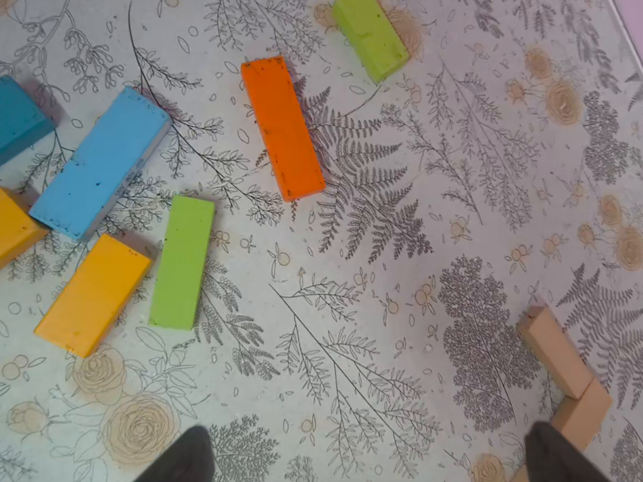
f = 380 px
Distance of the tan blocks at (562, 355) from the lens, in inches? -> Estimated at 11.5in.
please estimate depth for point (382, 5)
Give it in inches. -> 11.7in or so.
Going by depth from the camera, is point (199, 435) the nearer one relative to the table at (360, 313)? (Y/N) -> Y
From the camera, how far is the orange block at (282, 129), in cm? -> It's 26.0cm away.
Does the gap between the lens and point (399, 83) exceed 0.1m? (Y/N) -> Y
